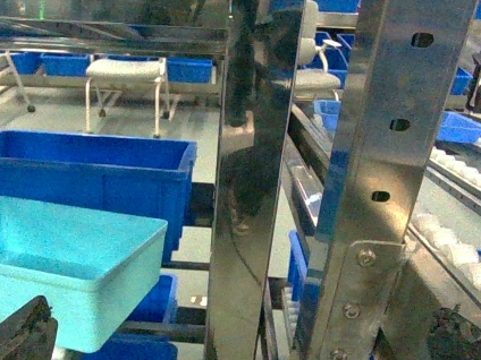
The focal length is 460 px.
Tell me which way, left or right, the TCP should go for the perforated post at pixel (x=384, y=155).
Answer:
right
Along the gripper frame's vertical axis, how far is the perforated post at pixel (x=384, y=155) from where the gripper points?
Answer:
down: 0.044 m
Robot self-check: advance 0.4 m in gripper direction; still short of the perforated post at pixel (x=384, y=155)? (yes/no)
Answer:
no
